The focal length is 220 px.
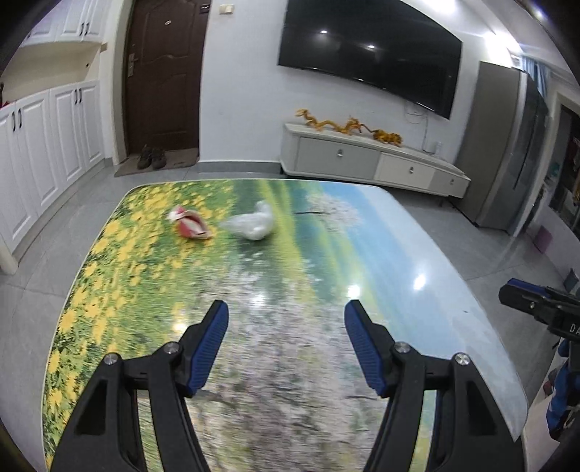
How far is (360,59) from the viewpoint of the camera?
106.4 centimetres

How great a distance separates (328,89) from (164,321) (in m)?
1.636

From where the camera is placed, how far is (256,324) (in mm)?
203

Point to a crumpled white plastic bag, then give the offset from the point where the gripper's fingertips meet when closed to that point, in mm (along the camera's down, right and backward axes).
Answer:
[254,224], offset (-60, -42, -150)

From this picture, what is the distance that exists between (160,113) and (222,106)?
36.18 inches

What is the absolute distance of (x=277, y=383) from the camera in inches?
6.30

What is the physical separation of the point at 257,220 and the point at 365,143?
1.306 m

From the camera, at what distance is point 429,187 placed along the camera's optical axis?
1589 mm

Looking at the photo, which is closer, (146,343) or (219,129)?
(146,343)

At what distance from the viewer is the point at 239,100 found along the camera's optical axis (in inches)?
49.44

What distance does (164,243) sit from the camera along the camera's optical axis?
0.269m

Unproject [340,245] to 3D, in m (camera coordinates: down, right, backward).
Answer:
(0.001, 0.077, -0.312)

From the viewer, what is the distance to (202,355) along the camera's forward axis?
0.075 metres

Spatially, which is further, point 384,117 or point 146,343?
point 384,117

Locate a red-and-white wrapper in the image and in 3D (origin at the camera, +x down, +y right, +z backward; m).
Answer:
(190, 227), at (-0.022, -0.123, -0.266)

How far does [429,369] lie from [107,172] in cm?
234.2

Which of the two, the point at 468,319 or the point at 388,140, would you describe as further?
the point at 388,140

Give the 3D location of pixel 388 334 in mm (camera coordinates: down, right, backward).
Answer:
(38, 43, -82)

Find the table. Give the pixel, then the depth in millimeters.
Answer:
(406, 232), 366 millimeters

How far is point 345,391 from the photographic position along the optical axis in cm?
15.8
